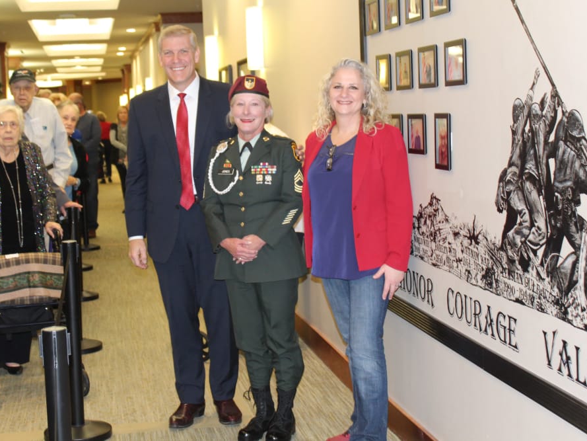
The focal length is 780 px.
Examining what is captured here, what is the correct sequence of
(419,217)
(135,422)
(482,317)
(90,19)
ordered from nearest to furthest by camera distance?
(482,317) → (419,217) → (135,422) → (90,19)

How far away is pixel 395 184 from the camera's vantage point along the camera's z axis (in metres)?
2.89

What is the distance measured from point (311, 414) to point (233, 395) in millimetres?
399

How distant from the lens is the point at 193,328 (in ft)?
12.1

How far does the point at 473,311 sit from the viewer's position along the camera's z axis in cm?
269

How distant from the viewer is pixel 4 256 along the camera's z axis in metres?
4.03

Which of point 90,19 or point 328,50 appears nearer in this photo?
point 328,50

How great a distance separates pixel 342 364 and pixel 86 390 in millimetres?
1402

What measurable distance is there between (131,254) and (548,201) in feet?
6.81

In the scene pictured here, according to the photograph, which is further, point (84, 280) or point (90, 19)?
point (90, 19)

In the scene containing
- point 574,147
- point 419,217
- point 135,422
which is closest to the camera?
point 574,147

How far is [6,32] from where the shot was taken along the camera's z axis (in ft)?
54.5

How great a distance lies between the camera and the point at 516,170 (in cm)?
234

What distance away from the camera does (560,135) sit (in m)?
2.10

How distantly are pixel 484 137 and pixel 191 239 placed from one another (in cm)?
152

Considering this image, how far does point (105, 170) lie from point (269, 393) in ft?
63.5

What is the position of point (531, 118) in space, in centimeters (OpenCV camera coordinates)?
(67, -29, 222)

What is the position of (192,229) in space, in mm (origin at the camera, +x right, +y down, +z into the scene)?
(-457, 42, 3531)

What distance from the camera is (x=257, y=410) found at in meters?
3.46

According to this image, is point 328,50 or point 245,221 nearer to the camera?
point 245,221

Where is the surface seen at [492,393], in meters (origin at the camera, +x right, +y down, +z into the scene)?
(0.66, 0.57, 2.59)

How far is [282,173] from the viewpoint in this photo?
3218mm

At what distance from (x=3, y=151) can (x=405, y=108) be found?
2362 mm
